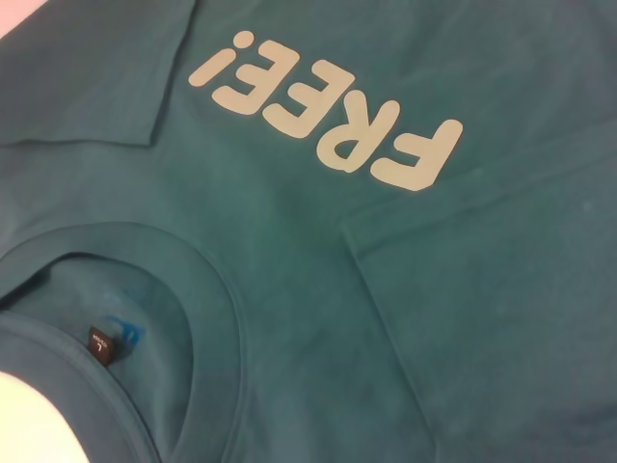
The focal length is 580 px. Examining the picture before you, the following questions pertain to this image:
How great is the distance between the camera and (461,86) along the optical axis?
353 millimetres

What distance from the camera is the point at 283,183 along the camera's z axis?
356mm

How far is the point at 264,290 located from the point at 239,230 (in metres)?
0.047

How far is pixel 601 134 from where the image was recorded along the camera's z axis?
32.2 cm

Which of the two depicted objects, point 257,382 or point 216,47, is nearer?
point 257,382

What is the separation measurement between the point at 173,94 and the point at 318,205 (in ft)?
0.478

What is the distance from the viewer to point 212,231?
0.350 meters

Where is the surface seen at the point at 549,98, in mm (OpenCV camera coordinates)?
(132, -78, 332)

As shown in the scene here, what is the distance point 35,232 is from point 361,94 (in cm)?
21.6

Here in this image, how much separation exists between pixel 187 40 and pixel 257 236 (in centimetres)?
17.8

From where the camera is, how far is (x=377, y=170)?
34.1 centimetres

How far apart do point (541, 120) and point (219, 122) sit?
20.0cm

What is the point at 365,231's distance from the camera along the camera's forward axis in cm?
32.1

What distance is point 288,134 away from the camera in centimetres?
37.2

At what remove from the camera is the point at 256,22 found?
42.2 centimetres

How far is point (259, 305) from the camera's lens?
1.034ft

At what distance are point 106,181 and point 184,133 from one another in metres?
0.061

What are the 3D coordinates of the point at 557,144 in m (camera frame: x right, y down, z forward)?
(0.131, -0.050, 0.318)

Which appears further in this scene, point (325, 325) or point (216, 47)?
point (216, 47)

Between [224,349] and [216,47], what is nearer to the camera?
[224,349]

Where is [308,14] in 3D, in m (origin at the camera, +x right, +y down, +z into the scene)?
(-0.004, -0.156, 0.414)
